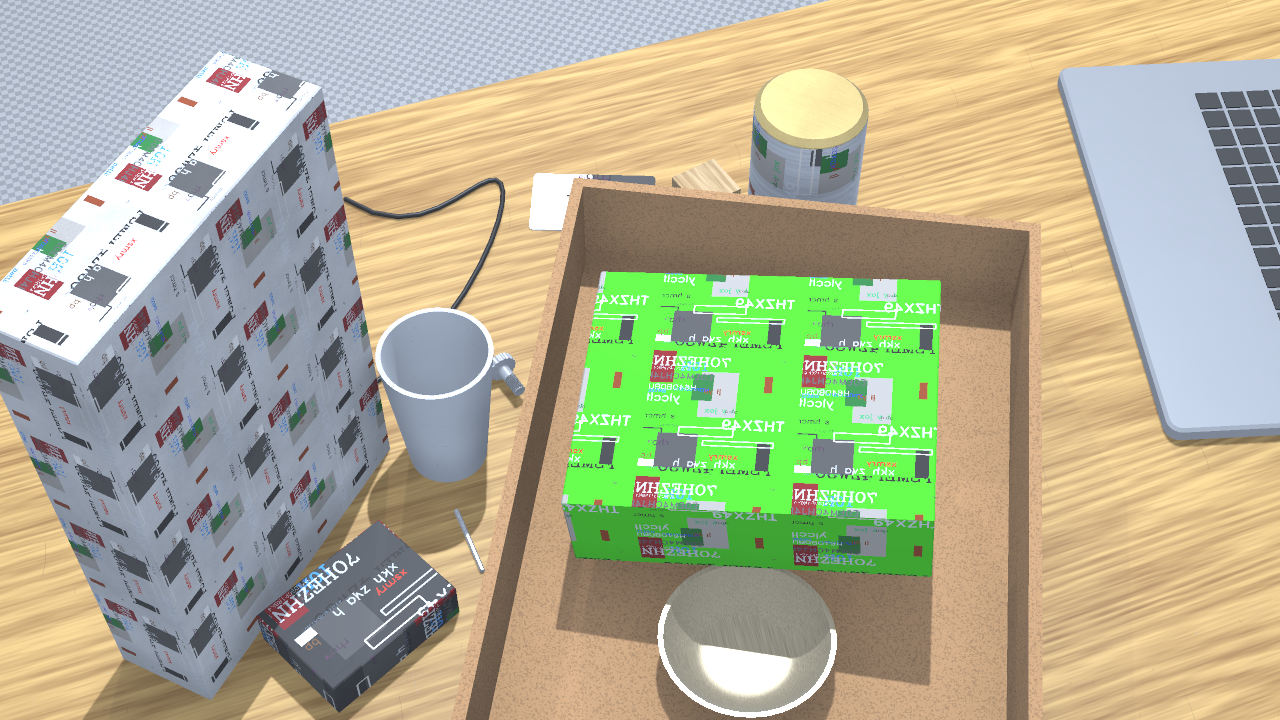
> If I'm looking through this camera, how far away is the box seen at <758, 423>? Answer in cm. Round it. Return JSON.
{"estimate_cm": 100}
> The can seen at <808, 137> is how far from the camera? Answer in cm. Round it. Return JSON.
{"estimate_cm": 112}
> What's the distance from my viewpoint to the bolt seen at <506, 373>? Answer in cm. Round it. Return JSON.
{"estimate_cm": 113}
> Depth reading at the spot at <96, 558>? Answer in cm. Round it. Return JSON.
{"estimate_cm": 92}
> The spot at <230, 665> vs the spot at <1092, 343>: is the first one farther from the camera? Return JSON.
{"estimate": false}
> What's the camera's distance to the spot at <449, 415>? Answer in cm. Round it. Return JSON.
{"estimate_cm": 102}
